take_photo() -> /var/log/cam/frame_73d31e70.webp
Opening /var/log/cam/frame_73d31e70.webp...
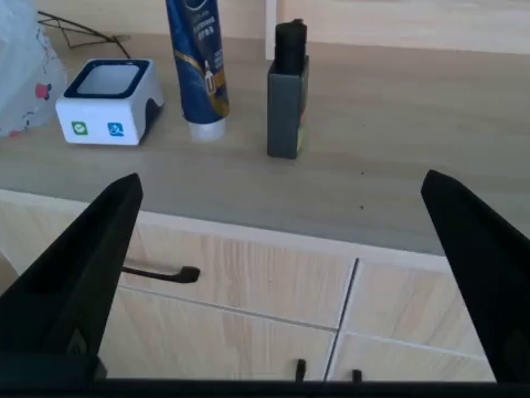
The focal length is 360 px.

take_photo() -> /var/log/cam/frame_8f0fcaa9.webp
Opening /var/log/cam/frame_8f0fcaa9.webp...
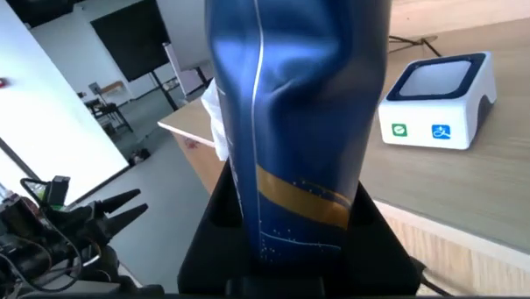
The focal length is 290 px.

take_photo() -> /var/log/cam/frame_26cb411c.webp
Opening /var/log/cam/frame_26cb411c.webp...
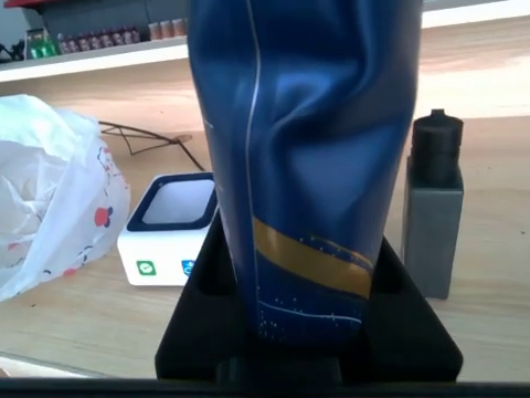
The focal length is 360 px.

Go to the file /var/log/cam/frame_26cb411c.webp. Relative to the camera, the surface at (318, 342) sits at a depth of 2.7 inches.
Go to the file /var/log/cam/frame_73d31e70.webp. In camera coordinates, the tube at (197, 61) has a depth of 14.6 inches.
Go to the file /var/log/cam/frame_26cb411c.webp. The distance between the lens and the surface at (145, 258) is 12.4 inches.
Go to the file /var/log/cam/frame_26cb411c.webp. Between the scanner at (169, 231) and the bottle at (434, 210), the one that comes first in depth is the bottle.
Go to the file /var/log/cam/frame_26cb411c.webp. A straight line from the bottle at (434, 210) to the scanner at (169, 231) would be 8.3 inches long.
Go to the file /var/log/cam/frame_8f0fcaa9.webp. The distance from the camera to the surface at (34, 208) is 17.4 inches.
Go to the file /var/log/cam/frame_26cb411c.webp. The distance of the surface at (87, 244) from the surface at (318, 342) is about 14.9 inches.
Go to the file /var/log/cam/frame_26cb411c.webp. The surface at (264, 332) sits 2.7 inches from the camera.
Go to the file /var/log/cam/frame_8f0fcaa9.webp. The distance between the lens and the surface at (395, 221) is 11.9 inches.
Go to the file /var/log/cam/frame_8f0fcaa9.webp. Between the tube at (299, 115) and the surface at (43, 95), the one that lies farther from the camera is the surface at (43, 95).
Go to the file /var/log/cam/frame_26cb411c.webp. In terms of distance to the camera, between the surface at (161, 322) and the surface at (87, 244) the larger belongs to the surface at (87, 244).
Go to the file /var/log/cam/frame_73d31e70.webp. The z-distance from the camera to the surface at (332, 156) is 16.4 inches.
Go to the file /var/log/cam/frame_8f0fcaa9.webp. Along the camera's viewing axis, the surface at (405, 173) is 12.8 inches out.
